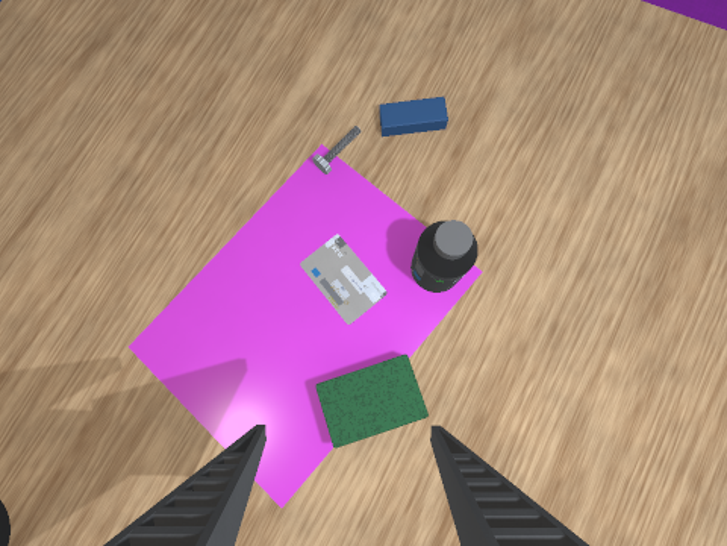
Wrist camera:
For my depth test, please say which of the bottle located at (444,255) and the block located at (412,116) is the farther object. The block
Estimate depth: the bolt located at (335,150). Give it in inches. 18.0 inches
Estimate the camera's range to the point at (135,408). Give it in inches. 16.5 inches
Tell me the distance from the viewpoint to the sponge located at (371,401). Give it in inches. 15.0 inches
